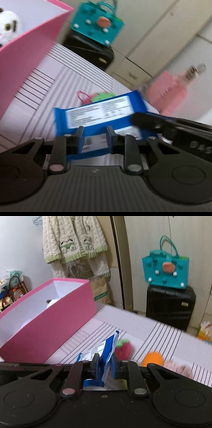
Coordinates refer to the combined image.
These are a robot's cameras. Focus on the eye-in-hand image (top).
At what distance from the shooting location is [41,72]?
8.42 inches

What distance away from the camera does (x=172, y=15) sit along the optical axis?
77.2cm

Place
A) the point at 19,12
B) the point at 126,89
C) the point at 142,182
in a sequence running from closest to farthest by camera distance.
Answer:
the point at 142,182, the point at 19,12, the point at 126,89

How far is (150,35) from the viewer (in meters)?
0.919

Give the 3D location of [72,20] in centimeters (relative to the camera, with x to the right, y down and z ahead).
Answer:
(-19.3, -51.7, 67.3)

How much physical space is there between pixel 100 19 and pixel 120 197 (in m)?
0.815

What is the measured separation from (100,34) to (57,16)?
714 mm

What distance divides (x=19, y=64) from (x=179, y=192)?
150 mm

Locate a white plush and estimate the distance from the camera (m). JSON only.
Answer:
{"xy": [3, 27], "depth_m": 0.126}

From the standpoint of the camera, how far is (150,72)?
1.177 metres

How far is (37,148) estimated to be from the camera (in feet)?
0.263

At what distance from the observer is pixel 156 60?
1082 mm

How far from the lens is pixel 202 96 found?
2.244 ft

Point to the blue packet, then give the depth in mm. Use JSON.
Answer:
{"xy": [98, 113], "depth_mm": 176}

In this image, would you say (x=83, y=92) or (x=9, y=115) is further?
(x=83, y=92)

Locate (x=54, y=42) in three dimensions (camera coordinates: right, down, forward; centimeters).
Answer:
(-10.5, -13.1, 23.8)

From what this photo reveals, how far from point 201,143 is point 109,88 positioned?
26.0 cm

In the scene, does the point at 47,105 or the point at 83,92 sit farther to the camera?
the point at 83,92

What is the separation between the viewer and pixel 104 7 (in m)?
0.748
